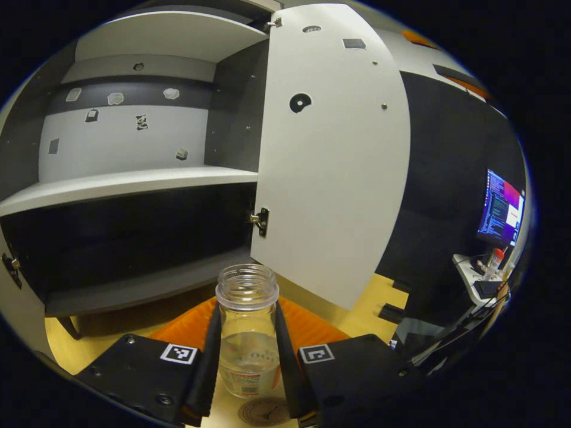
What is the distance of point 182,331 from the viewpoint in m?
0.075

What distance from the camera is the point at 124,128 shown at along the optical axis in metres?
0.292

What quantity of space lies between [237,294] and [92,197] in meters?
0.201

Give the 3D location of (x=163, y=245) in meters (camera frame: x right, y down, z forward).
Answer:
(-0.269, 0.082, 0.356)

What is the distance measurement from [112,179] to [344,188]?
332mm

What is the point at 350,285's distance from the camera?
254 millimetres

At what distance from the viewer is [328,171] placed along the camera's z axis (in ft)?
0.817

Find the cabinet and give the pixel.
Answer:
(125, 178)

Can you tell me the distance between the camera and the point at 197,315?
9.8 centimetres

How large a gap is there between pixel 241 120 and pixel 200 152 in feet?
0.649

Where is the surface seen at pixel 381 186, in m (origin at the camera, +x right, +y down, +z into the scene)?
(0.117, -0.037, 0.206)

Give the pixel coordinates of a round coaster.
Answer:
[264, 411]

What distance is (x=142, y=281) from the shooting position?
23.2cm

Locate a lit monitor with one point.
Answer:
[501,208]

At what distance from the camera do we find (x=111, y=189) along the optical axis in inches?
5.78

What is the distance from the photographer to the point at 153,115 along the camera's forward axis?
13.33 inches

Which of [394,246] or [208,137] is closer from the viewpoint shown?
[208,137]

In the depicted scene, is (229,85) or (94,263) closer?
(94,263)

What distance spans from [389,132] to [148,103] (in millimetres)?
527
